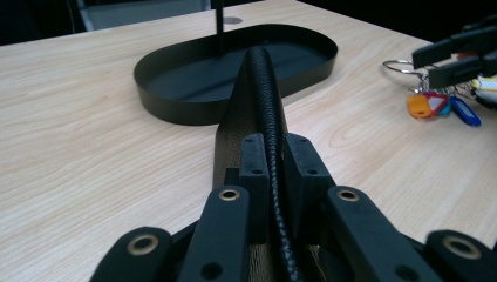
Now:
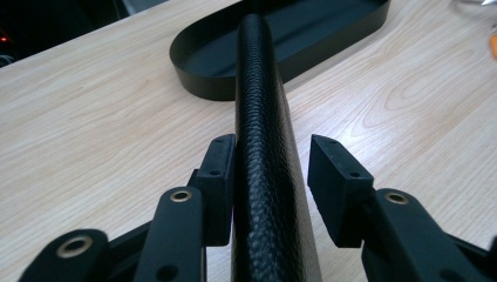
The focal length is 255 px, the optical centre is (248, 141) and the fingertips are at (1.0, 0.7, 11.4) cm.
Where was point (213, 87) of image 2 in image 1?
[176, 111]
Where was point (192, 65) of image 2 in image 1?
[155, 87]
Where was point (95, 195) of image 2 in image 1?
[29, 211]
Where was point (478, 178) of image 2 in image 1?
[398, 208]
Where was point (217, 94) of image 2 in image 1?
[179, 118]
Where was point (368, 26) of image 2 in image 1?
[316, 76]
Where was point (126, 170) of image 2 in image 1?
[70, 186]
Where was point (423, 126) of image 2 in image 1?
[359, 163]
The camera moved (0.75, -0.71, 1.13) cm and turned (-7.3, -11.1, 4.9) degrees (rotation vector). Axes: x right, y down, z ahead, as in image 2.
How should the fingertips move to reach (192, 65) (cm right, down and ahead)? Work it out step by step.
Same point in image 1: (155, 87)
Lens distortion: small
Without the rotation = (155, 87) rotated by (7.3, 11.1, -4.9) degrees = (200, 62)
Disparity in x = 200 - 192 = 8 px, too small to triangulate
Depth ≈ 32.0 cm
Right of the camera = (x - centre x) · depth / focal length = (192 - 248) · 32.0 / 255 = -7.0 cm
Down from the camera = (y - centre y) · depth / focal length = (65 - 141) · 32.0 / 255 = -9.5 cm
Offset = (right, down, depth) - fingertips = (-7.0, -9.5, 32.0) - (1.0, 0.7, 11.4) = (-8.0, -10.2, 20.6) cm
Would closing now pinch that exact spot? no
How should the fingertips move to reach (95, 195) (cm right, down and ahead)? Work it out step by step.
Same point in image 1: (29, 211)
Lens distortion: small
Without the rotation = (29, 211) rotated by (7.3, 11.1, -4.9) degrees = (112, 184)
Disparity in x = 112 - 95 = 17 px
Pixels from centre = 112 - 248 = -136 px
Depth = (focal length · move right - pixels from centre · move ahead) / disparity = (255 · 0.75 - (-136) · 1.13) / 17 = (191.25 - (-153.68)) / 17 = 344.93 / 17 = 20.3 cm
Right of the camera ≈ -12.3 cm
Down from the camera ≈ 4.4 cm
Offset = (right, down, depth) - fingertips = (-12.3, 4.4, 20.3) - (1.0, 0.7, 11.4) = (-13.3, 3.7, 8.9) cm
Would closing now pinch that exact spot? no
